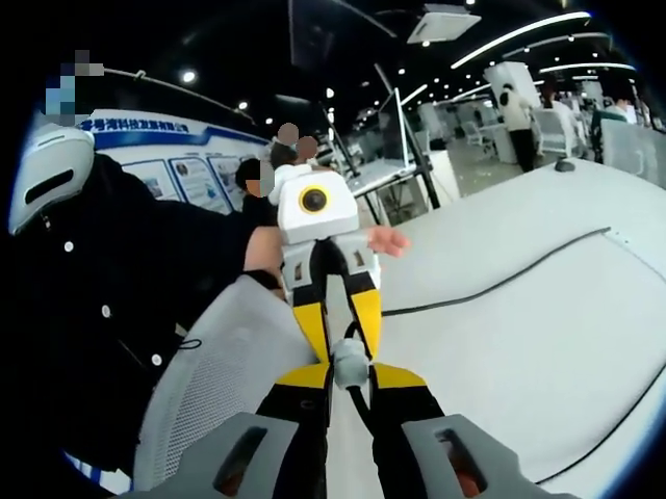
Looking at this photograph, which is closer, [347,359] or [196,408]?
[347,359]

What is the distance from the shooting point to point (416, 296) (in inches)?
13.72

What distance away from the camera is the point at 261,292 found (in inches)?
14.59

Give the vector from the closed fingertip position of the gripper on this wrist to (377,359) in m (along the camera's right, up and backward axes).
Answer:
(0.044, -0.073, -0.148)

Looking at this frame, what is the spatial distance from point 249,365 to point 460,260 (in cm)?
39.1

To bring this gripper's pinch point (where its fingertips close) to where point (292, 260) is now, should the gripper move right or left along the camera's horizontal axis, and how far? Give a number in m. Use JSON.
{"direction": "left", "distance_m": 0.051}

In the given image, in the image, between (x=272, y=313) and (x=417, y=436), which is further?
(x=272, y=313)

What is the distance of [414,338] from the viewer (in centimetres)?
27.6

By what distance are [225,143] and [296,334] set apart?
9.878ft

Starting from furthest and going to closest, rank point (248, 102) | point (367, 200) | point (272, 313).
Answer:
1. point (248, 102)
2. point (367, 200)
3. point (272, 313)

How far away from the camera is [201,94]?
72.36 inches

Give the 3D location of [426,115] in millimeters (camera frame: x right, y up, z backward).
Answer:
(1880, 3175, -3922)

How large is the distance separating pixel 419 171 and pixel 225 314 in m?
0.718

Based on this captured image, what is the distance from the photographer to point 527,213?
0.377 metres

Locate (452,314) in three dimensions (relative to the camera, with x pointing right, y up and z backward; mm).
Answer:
(157, -79, -279)

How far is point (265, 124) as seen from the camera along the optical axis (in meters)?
3.595

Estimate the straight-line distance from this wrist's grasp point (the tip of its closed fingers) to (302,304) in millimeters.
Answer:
61

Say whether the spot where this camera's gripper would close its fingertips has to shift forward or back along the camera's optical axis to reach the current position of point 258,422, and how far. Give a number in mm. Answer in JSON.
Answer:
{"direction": "back", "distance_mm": 71}

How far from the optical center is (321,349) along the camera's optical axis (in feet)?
0.459

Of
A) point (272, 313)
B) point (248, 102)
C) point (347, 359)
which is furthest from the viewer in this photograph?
point (248, 102)

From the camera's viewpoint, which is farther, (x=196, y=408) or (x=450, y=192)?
(x=450, y=192)

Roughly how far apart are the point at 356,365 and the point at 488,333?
0.211 metres

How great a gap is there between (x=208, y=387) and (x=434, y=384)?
0.264 metres

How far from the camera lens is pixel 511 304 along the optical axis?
234 mm

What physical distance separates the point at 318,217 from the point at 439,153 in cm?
190.9

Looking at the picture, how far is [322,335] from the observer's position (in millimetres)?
147

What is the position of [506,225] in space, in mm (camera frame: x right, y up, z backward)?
(363, 74, -386)
